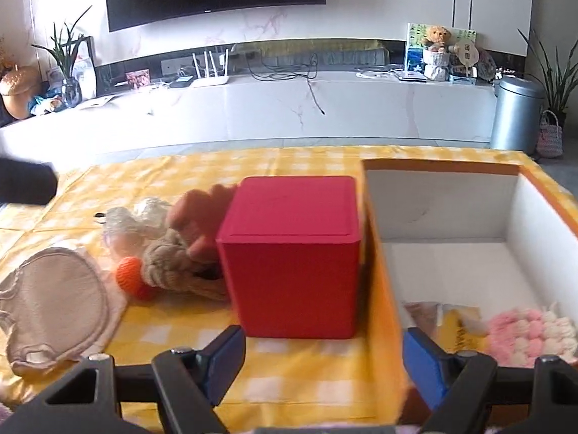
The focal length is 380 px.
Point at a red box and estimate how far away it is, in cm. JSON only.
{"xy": [290, 235], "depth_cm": 30.3}
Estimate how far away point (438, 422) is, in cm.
6.4
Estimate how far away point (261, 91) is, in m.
1.720
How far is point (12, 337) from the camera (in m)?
0.293
